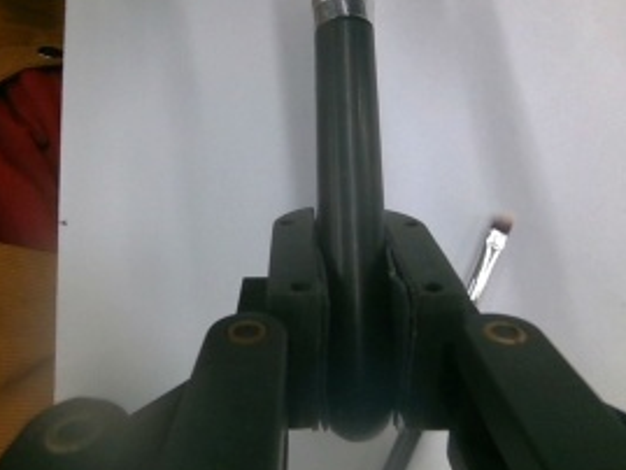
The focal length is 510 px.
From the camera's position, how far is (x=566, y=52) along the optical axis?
0.17 metres

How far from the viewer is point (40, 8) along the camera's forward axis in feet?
1.08

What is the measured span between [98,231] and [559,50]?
0.17 m

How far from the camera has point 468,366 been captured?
6.5 cm

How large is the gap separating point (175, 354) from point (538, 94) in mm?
147

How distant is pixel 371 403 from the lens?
8.1cm

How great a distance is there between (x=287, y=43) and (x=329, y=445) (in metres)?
0.14

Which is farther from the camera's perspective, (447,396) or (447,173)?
(447,173)

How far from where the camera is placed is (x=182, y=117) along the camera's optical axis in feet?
0.60

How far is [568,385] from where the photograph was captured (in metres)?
0.06

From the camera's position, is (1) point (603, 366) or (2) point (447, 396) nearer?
(2) point (447, 396)

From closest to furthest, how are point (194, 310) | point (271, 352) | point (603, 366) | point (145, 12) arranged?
point (271, 352) < point (603, 366) < point (194, 310) < point (145, 12)

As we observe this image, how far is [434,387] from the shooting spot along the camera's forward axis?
7.4cm

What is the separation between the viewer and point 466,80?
171mm

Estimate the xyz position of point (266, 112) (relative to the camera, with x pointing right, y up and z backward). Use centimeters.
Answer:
(-1.7, 4.4, -18.0)

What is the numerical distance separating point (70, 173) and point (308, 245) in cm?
13.4

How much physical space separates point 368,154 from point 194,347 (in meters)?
0.11

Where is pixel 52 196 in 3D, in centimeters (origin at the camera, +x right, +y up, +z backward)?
(-12.4, 1.8, -23.7)

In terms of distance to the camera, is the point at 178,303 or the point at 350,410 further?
the point at 178,303

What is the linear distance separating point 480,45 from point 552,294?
0.09 metres

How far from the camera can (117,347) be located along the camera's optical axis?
0.556 ft

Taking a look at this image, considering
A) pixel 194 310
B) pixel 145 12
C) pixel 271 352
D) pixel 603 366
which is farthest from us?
pixel 145 12

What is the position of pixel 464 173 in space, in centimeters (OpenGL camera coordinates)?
(4.9, 2.0, -16.5)
